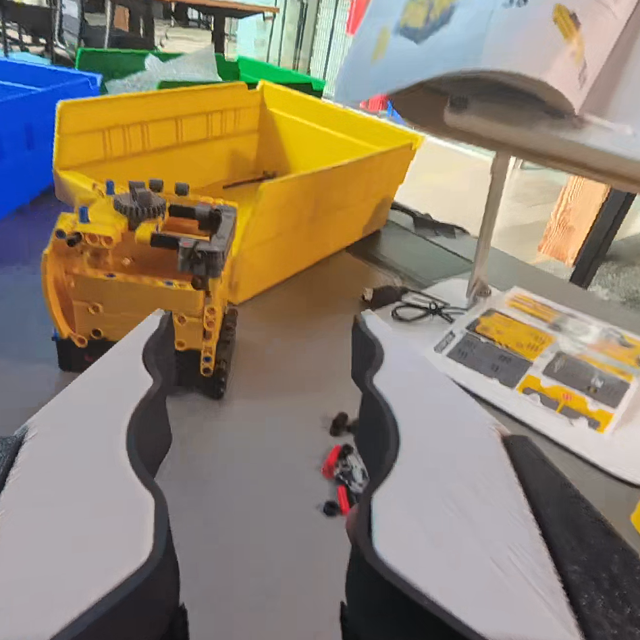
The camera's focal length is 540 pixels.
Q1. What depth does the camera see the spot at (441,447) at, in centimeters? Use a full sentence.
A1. The spot at (441,447) sits 9.0 cm from the camera.

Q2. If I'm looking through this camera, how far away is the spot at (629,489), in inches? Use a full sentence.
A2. The range from the camera to the spot at (629,489) is 12.8 in.

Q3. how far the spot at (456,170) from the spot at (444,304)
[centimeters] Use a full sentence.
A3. The real-world distance between the spot at (456,170) and the spot at (444,304) is approximately 359.7 cm.

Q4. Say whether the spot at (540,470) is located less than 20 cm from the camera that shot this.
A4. Yes.

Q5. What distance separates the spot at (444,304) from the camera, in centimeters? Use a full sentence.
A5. In this image, the depth of the spot at (444,304) is roughly 46.9 cm.

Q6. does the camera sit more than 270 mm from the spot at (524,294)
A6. Yes.

